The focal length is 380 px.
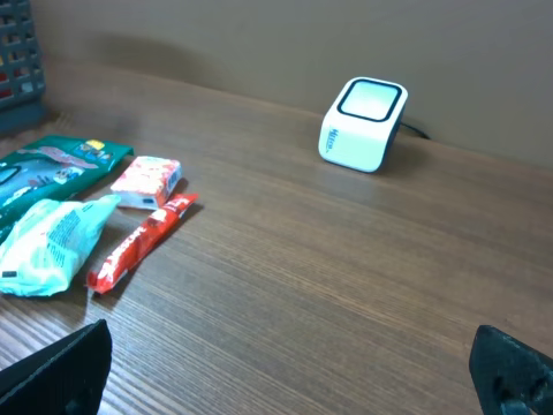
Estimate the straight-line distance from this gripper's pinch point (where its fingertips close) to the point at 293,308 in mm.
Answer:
220

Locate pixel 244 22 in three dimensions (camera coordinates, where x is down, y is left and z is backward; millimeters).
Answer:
(-320, 54, -644)

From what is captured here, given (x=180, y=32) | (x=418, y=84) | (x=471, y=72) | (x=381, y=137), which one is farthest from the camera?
(x=180, y=32)

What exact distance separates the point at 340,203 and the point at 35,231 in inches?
11.81

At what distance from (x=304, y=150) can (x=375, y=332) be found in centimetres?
31.0

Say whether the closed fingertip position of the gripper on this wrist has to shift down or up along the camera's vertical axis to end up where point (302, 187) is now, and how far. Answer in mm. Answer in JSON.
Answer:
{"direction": "up", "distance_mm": 59}

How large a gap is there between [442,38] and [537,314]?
0.386 m

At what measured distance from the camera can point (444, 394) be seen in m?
0.252

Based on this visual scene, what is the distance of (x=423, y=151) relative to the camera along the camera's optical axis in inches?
21.75

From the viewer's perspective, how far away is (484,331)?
8.8 cm

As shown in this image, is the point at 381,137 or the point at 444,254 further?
the point at 381,137

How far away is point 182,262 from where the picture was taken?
349mm

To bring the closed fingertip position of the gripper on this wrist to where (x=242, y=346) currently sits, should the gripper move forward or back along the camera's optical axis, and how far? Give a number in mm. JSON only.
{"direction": "forward", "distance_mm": 184}

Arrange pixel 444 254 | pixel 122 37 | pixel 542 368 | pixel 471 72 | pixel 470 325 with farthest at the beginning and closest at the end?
pixel 122 37 > pixel 471 72 > pixel 444 254 > pixel 470 325 > pixel 542 368

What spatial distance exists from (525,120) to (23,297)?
62.9 cm

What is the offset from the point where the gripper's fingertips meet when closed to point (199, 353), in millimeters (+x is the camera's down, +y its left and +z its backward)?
(71, 59, -179)

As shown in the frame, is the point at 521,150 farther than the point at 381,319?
Yes

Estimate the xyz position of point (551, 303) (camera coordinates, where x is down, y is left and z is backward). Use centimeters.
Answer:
(8.6, -24.6, -32.1)

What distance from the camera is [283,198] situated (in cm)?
43.9

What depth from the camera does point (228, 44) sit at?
0.682 meters

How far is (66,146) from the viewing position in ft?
1.577

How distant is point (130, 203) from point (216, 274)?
142 millimetres

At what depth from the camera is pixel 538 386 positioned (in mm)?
68

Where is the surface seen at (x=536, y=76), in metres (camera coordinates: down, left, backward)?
(-0.175, -0.349, -0.482)

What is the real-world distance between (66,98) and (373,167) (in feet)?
1.817

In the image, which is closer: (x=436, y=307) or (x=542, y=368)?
(x=542, y=368)

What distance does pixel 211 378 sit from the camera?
25.8cm
